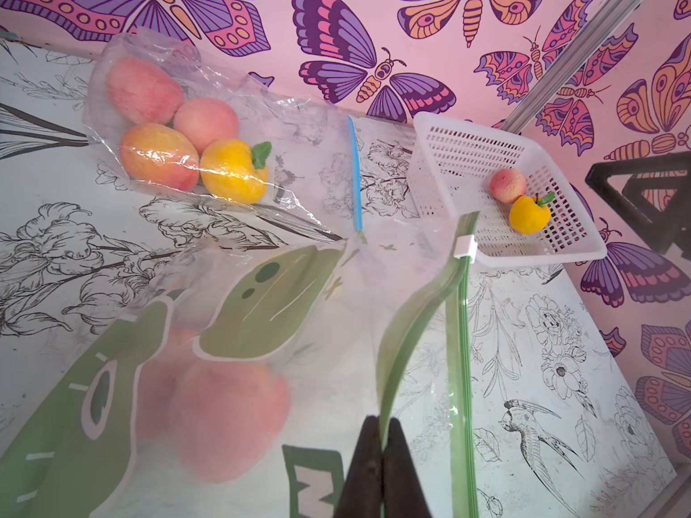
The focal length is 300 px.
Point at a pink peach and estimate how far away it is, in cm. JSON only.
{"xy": [204, 120], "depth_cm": 34.4}
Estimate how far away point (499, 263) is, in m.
0.388
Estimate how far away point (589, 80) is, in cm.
63.7
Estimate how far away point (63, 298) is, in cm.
26.6
